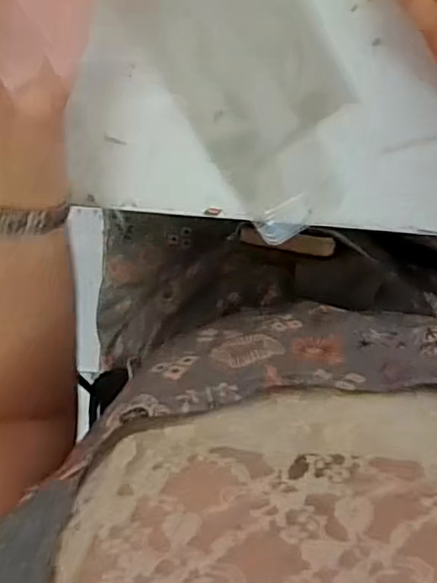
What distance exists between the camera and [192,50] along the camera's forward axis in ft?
1.104

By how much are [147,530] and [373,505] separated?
8.2cm

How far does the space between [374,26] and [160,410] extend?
0.232 m

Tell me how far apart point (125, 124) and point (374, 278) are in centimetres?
21.9

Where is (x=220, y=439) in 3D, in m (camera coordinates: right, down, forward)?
(0.002, 0.059, 0.266)

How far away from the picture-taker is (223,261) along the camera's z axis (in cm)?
48.6

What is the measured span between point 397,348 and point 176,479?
12.7 centimetres

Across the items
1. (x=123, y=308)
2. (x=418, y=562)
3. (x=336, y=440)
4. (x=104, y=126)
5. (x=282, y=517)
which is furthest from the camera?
(x=123, y=308)

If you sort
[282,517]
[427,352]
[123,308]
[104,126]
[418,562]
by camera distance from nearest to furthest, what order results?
[418,562]
[282,517]
[427,352]
[104,126]
[123,308]

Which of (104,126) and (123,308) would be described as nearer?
(104,126)

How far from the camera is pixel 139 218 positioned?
0.576 metres

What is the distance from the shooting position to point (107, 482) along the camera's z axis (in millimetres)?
262

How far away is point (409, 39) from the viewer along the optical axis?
32.0 centimetres

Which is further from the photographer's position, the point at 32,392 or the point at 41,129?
the point at 32,392

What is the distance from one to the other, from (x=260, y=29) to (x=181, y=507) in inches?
9.68

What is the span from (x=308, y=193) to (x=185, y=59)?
0.106 metres

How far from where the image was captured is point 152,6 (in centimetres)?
32.8

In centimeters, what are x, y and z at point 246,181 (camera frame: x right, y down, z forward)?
(1.7, -6.5, 35.5)

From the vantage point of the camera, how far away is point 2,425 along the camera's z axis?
1.157 feet

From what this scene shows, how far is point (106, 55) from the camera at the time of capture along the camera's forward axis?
0.335 m

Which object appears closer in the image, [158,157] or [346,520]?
[346,520]

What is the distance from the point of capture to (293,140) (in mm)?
348

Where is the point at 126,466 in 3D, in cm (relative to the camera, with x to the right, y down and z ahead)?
(-3.6, 6.8, 26.5)
